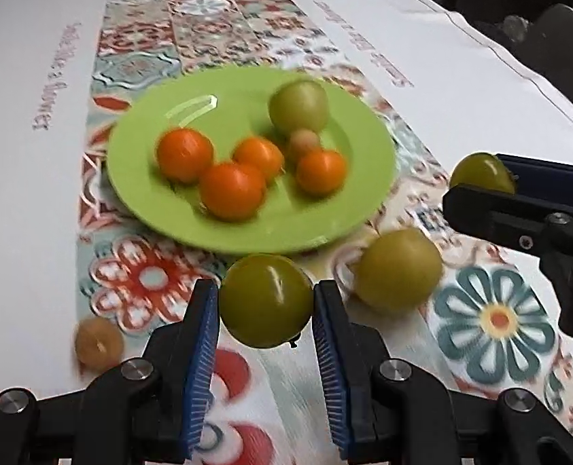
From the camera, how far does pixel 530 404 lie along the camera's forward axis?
6.9 centimetres

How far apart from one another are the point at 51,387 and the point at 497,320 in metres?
0.269

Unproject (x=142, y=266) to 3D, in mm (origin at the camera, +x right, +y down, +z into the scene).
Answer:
(-90, 23, 251)

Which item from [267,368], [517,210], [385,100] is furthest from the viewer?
[385,100]

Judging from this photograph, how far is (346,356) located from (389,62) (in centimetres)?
45.2

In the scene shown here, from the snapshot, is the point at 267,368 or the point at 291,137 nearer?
the point at 267,368

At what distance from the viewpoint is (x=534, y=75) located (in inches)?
19.35

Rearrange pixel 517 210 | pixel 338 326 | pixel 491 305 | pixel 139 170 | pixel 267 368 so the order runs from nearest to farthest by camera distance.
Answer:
pixel 338 326, pixel 517 210, pixel 267 368, pixel 491 305, pixel 139 170

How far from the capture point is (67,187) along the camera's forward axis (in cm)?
28.7

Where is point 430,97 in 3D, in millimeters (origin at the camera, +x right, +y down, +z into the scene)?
(158, -143, 418)

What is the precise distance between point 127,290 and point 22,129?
22.2 cm

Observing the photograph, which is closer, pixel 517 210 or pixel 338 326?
pixel 338 326

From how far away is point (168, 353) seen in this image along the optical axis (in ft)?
0.298

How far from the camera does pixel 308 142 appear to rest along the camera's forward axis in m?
0.294

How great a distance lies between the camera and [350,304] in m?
0.246

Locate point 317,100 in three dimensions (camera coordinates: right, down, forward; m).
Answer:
(0.024, -0.100, 0.307)

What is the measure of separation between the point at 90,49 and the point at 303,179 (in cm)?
35.4

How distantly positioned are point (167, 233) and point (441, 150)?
0.250 meters

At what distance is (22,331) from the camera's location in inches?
8.23

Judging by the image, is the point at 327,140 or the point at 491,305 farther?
the point at 327,140

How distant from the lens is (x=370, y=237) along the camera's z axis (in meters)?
0.281

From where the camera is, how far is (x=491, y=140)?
0.376 meters

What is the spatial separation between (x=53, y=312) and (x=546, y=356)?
30.9 cm
